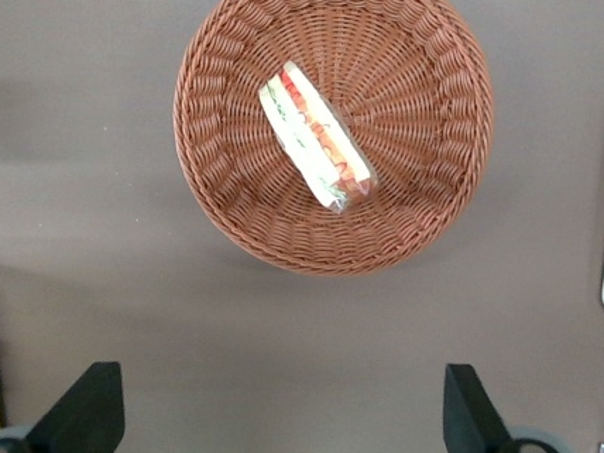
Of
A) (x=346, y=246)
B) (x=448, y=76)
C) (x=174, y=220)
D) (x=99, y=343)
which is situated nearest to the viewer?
(x=448, y=76)

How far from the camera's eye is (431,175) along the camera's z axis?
1.770ft

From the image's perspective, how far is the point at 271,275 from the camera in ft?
1.960

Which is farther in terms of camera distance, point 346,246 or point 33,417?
point 33,417

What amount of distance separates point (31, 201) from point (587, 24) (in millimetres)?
593

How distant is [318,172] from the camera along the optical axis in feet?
1.467

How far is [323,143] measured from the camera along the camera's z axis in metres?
0.456

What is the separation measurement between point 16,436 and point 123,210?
1.607ft

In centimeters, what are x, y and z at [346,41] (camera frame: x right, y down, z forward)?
(4.3, -17.8, 51.7)

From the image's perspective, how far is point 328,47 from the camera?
51.9 cm

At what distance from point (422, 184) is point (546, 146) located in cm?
13.6

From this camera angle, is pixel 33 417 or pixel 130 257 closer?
pixel 130 257

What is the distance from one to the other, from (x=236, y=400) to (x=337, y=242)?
230mm

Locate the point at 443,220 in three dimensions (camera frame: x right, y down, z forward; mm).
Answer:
(133, -6, 508)

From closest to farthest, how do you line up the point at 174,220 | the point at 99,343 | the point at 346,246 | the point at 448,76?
1. the point at 448,76
2. the point at 346,246
3. the point at 174,220
4. the point at 99,343

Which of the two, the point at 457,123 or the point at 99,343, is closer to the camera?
the point at 457,123

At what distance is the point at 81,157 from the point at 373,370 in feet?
1.279

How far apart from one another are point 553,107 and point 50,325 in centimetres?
58.7

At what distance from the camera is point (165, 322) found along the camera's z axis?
618 mm

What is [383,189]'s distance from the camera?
55.4 cm

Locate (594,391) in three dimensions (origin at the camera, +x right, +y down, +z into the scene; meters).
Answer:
(0.335, 0.189, 0.618)

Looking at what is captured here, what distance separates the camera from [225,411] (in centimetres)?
64.6

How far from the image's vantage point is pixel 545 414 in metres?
0.629
